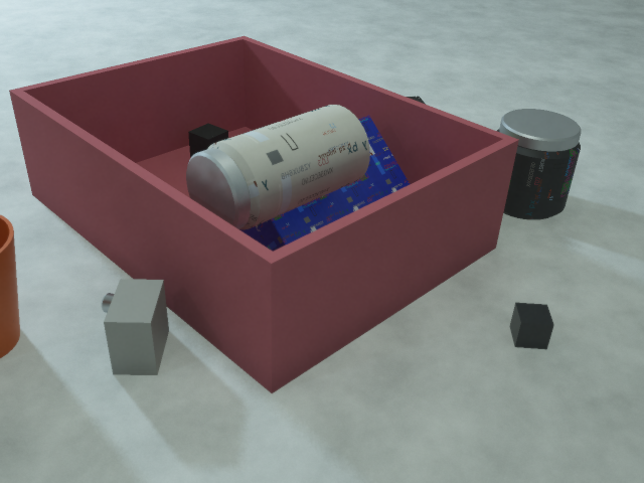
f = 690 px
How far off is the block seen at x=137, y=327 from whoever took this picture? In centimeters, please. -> 50.1
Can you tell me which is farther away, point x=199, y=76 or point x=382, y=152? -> point x=199, y=76
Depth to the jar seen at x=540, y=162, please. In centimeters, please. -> 70.1
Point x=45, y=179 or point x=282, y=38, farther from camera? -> point x=282, y=38
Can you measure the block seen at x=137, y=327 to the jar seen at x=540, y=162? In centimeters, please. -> 43.5
